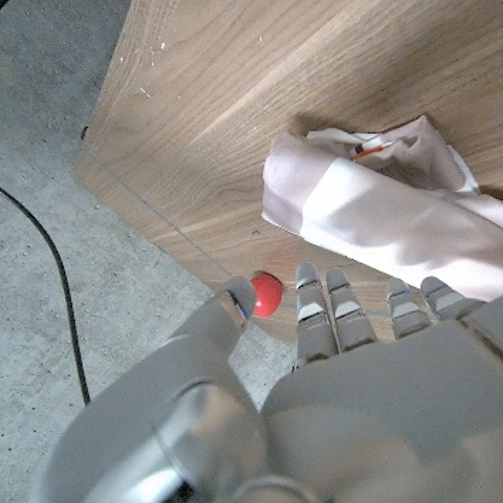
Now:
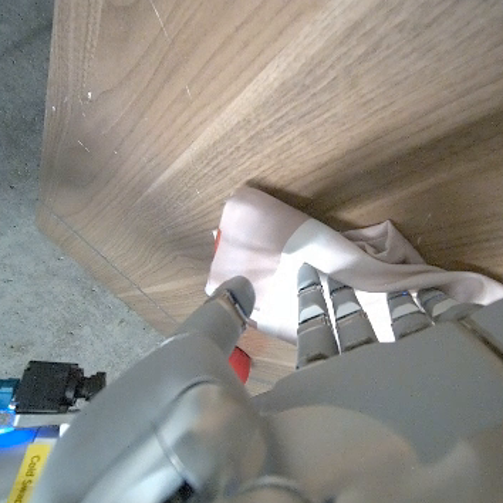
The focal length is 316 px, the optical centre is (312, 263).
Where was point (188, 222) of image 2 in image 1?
[240, 157]
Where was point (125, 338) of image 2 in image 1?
[162, 278]
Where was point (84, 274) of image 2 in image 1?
[120, 221]
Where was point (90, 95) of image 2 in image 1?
[163, 46]
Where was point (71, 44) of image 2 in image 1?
[154, 1]
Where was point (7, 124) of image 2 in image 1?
[31, 77]
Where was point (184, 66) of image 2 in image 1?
[259, 18]
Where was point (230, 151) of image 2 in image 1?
[291, 89]
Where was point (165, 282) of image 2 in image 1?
[208, 218]
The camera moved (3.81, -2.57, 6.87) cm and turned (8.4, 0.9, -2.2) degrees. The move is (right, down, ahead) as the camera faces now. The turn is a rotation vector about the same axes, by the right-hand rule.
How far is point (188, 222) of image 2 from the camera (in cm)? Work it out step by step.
Same point in image 1: (240, 157)
Lens distortion: small, but non-square pixels can throw off triangulation
Estimated depth ≈ 32.0 cm
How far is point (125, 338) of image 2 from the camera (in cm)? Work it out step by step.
Same point in image 1: (162, 278)
Lens distortion: small, but non-square pixels can throw off triangulation
Estimated depth ≈ 84.4 cm
